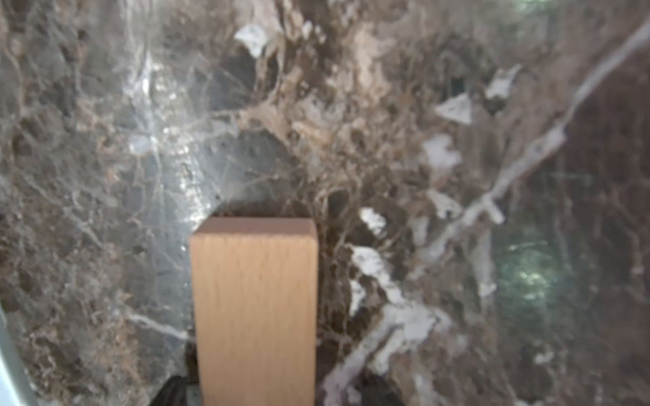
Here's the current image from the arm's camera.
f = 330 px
camera to the spot at (413, 318) distance pls
Give it in inches. Tell me briefly. 3.8 in, roughly.
please estimate depth for the spot at (179, 373)
Give it in inches. Tell me briefly. Around 3.7 in.
Along the viewing direction, how far away is the spot at (15, 102)? Give it in inches. Tell me briefly. It's 2.9 in away.
Tell me the distance from the camera to the spot at (402, 207). Give it in inches. Tell me briefly. 3.4 in or so.
Are the camera and the spot at (348, 348) less than 2 in apart? Write 1 for yes and 0 for no. 0
Estimate, in the real 3D scene, the distance from the spot at (413, 318) to the spot at (179, 373). Give it in inches. Tell me briefly. Best guess: 2.8 in.
